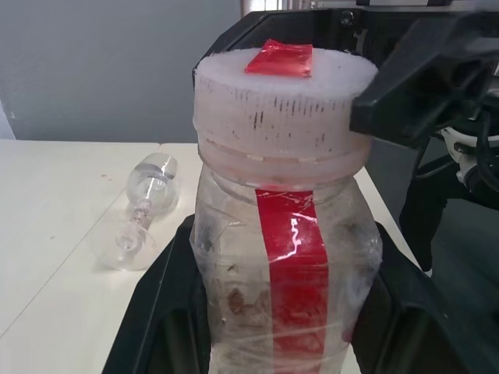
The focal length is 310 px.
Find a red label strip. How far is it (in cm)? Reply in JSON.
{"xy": [295, 245], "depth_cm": 5.8}
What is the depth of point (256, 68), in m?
0.062
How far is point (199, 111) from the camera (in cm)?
6.2
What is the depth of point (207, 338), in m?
0.068
